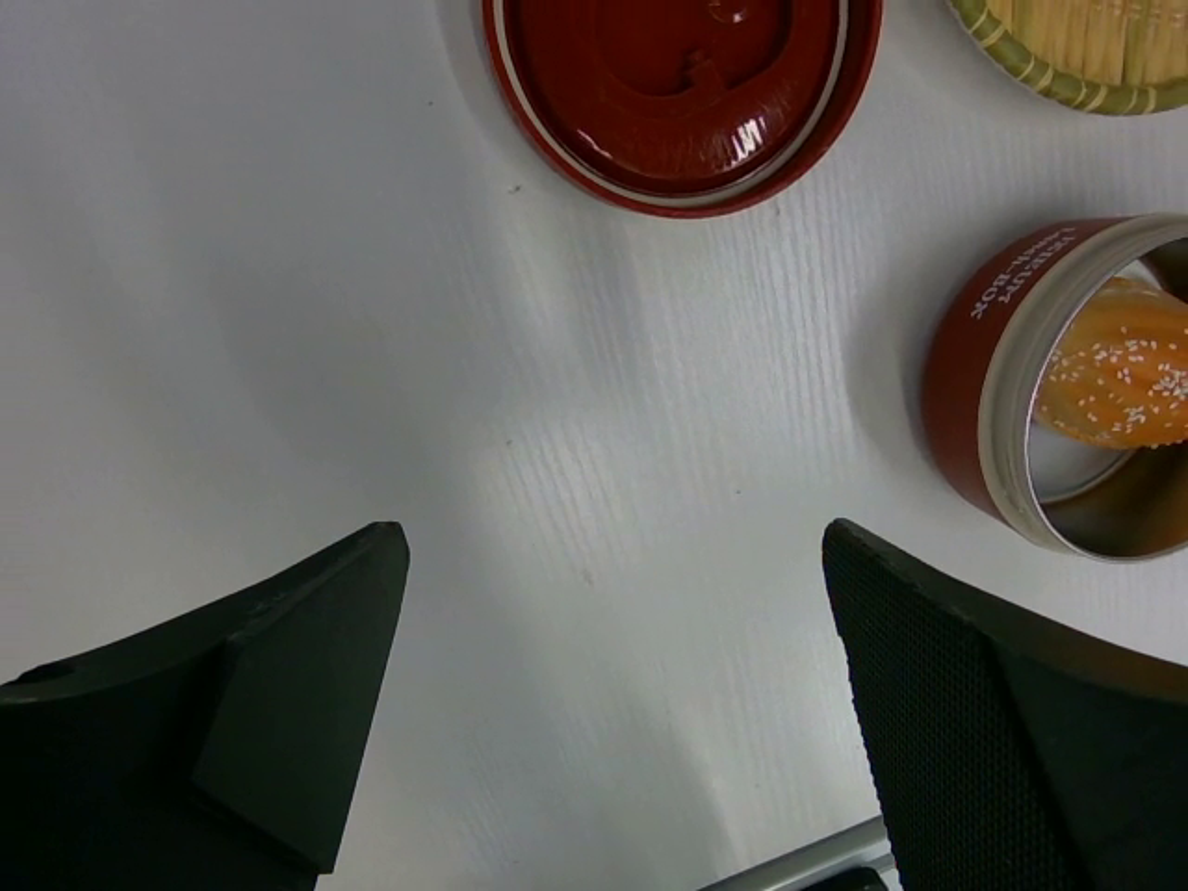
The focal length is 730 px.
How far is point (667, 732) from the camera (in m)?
0.293
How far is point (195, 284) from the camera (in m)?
0.213
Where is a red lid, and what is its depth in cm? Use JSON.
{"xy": [678, 106], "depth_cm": 21.7}
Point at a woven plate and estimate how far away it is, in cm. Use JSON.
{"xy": [1103, 56], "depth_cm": 23.1}
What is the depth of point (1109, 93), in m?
0.228
